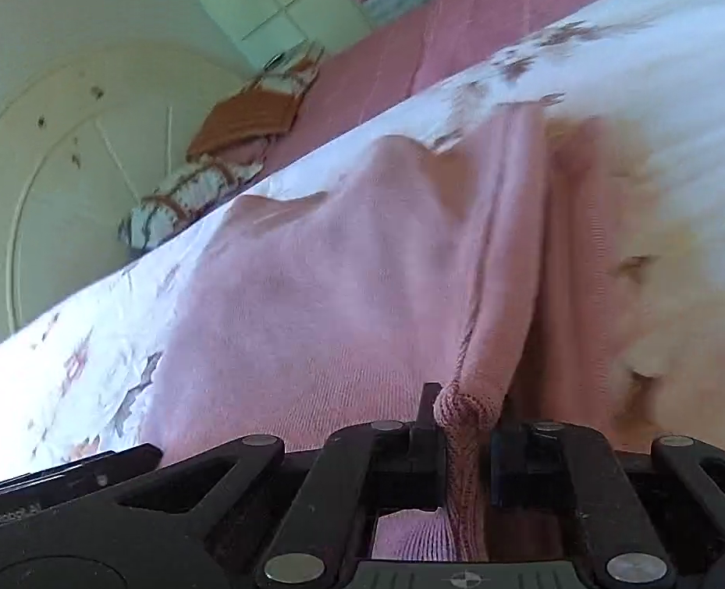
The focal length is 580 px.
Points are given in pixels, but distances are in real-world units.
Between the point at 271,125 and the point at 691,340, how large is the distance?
1694 mm

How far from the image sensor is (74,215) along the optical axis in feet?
4.950

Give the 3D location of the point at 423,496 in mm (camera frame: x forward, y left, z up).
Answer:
(96, -10, -35)

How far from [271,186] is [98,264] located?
1229 mm

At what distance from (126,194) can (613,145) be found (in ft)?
5.560

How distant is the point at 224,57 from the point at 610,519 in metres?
2.615

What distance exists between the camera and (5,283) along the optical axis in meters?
1.269

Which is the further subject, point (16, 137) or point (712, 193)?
point (16, 137)

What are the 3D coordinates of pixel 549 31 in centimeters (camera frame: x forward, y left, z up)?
(36.1, -12.4, 18.3)

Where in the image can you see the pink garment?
(342, 282)

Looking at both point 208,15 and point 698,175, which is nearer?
point 698,175

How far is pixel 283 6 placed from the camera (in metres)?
2.334

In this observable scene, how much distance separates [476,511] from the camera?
11.7cm

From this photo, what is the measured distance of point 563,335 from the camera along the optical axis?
7.45 inches

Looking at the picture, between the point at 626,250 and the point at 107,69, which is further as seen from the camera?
the point at 107,69

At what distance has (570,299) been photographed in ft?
0.667

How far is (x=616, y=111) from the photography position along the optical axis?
0.849 feet

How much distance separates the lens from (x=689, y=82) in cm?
23.5
